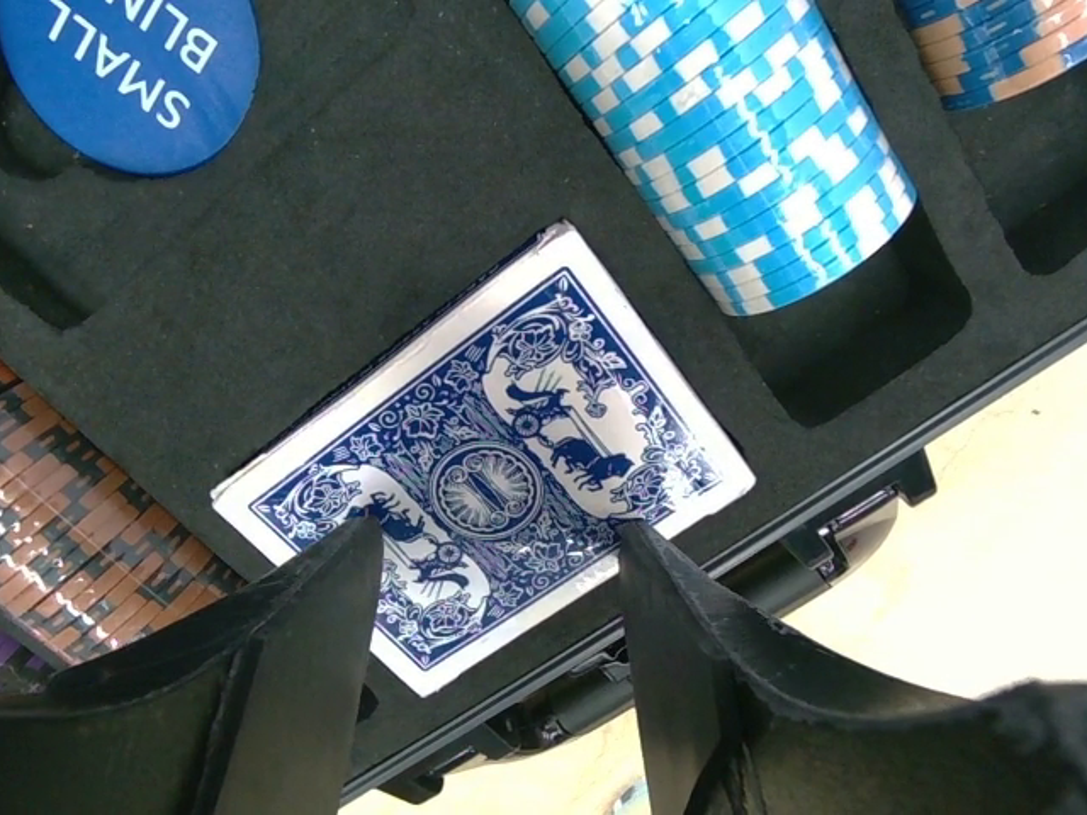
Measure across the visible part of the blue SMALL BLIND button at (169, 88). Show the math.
Physical size: about 4.5 cm
Endpoints: (19, 88), (253, 88)
Apparent size = 253 - 19 = 234 px
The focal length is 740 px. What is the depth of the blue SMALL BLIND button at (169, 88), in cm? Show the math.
Distance = focal length * physical size / apparent size = 740 * 4.5 / 234 = 14.2 cm
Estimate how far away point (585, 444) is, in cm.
14.3
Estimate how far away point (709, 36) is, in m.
0.107
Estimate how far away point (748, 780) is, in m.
0.065
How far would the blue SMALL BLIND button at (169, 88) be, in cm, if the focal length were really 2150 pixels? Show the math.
Distance = focal length * physical size / apparent size = 2150 * 4.5 / 234 = 41.3 cm
